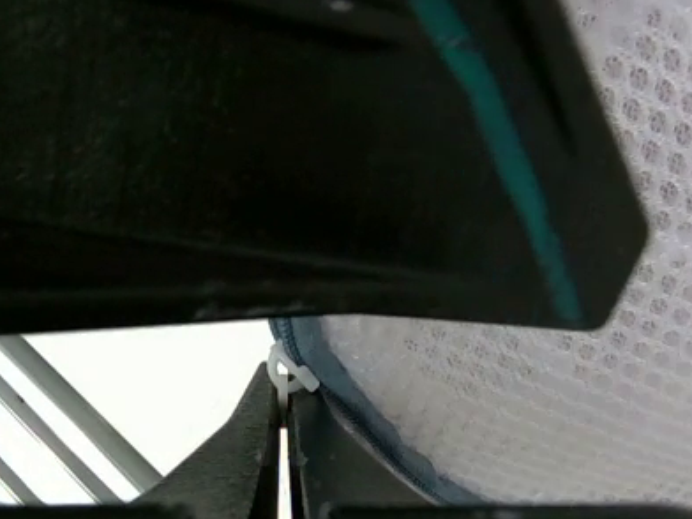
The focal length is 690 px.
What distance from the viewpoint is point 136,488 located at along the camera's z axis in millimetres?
276

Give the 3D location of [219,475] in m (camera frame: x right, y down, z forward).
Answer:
(-0.016, 0.028, 0.086)

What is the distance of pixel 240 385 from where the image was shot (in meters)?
0.263

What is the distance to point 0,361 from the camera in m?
0.288

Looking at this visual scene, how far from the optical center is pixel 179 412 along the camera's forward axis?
0.885 ft

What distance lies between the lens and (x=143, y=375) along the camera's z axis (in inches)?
10.75

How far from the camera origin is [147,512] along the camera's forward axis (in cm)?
3.3

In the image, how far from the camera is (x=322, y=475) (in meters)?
0.087

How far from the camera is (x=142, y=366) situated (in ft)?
0.895

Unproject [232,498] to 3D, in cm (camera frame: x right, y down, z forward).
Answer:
(-1.3, 2.8, 7.9)

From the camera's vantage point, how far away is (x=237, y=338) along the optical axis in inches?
10.34

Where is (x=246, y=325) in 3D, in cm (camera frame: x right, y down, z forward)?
(-3.8, 2.5, 26.2)
